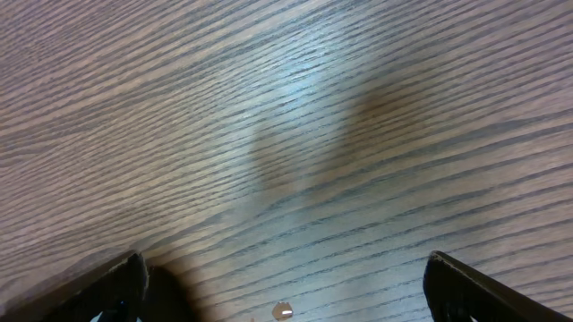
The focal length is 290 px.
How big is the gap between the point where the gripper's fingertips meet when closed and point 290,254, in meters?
0.087

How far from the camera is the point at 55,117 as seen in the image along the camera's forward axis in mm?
188

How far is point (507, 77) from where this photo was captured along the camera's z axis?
0.453 ft

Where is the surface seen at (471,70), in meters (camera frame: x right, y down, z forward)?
(0.091, -0.044, 0.140)

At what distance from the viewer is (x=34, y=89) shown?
186 mm

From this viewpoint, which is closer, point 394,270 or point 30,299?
point 394,270

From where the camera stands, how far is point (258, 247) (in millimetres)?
182

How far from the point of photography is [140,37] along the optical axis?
0.166m

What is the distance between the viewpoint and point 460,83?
0.466 feet

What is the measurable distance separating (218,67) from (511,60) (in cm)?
14.7

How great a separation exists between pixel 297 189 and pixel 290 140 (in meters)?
0.029

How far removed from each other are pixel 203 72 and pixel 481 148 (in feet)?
0.502

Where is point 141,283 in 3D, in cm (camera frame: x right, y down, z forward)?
(-4.6, 4.0, 9.3)

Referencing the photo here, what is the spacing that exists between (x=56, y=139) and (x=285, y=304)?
0.186m

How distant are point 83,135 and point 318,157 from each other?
152mm

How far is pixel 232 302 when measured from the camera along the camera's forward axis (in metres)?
0.195

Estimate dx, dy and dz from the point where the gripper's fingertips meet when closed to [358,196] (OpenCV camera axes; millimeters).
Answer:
(42, -14, 69)

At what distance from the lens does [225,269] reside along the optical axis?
0.623 ft

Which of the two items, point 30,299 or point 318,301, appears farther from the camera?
point 30,299

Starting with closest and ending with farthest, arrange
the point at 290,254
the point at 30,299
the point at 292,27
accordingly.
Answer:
the point at 292,27 → the point at 290,254 → the point at 30,299

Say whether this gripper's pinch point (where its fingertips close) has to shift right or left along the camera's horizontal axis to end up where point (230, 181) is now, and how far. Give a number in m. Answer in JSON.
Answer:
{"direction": "left", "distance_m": 0.032}

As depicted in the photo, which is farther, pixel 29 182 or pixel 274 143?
pixel 29 182

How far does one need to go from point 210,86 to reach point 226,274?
0.120m

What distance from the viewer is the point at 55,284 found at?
0.725 feet

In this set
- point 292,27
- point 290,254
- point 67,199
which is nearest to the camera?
point 292,27

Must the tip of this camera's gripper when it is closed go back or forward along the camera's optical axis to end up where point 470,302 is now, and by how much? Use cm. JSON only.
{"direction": "back", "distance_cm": 2.2}

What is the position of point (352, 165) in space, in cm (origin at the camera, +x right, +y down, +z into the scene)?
(3.8, 0.3, 16.0)
